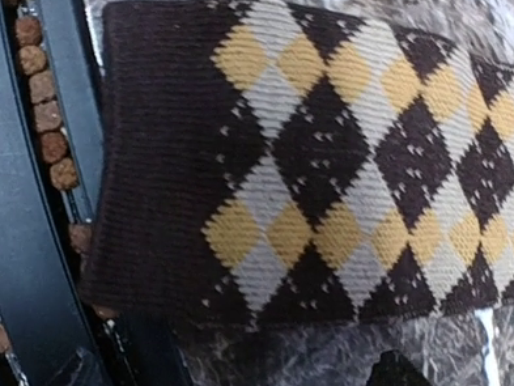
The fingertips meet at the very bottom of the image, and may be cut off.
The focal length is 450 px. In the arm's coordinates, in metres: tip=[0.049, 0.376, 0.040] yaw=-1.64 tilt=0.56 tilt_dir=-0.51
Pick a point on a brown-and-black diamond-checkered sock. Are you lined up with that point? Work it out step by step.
Brown-and-black diamond-checkered sock: at (317, 165)
Spot straight below the gripper: (207, 328)
Error right in the image ≈ 0.025 m
Error up in the image ≈ 0.041 m
Image right, in the arm's axes = (cos(yaw), sin(yaw)) = (cos(-1.64), sin(-1.64)) = (-0.069, -0.998)
Image up, in the arm's axes = (-sin(yaw), cos(yaw)) = (0.998, -0.069)
Move = error right × image right + error up × image up = 0.025 × (-0.069, -0.998) + 0.041 × (0.998, -0.069) = (0.039, -0.028) m
Goal = tip + move = (0.049, 0.376) + (0.039, -0.028) = (0.088, 0.348) m
Distance to move = √(0.039² + (-0.028)²) = 0.048 m
Lined up (within 0.02 m)? 0.048 ≥ 0.02, so no
